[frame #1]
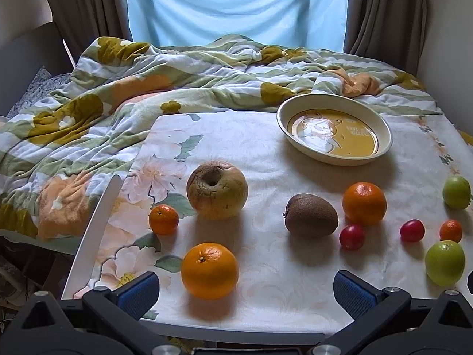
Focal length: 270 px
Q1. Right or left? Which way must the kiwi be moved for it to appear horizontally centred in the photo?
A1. Left.

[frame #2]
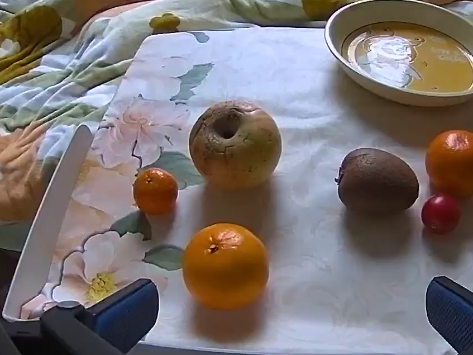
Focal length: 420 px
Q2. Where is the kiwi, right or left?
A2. Right.

